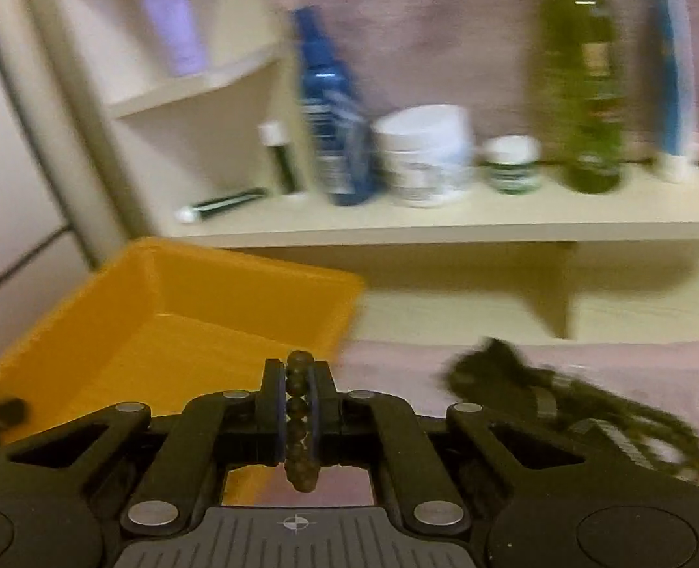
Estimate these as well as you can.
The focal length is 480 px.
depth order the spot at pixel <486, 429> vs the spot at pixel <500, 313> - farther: the spot at pixel <500, 313>
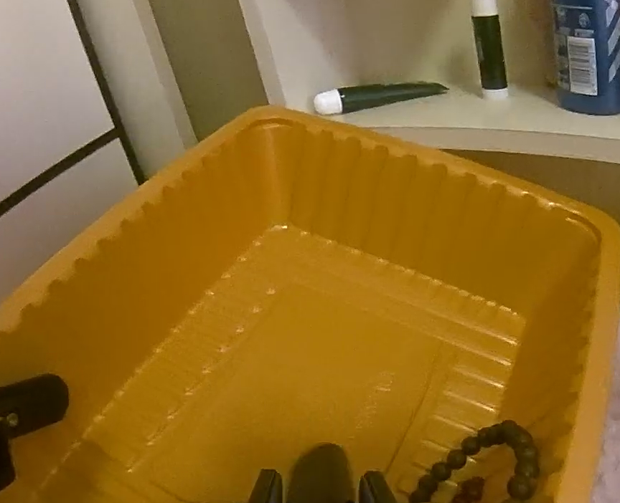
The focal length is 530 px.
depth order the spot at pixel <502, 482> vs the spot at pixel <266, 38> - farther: the spot at pixel <266, 38>
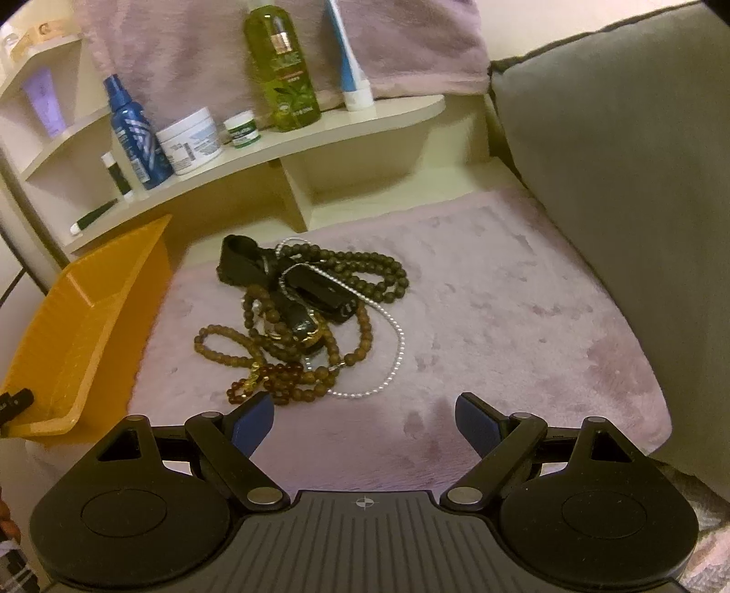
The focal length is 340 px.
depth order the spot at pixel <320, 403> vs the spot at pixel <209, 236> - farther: the spot at pixel <209, 236>
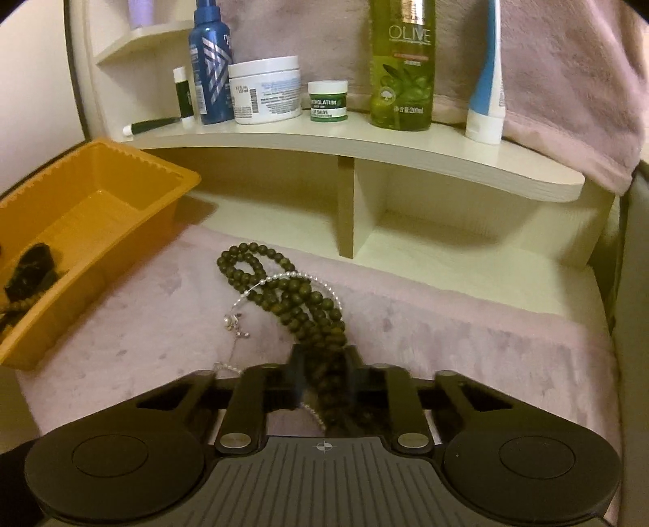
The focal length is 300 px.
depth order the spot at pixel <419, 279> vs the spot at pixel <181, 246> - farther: the spot at pixel <181, 246>
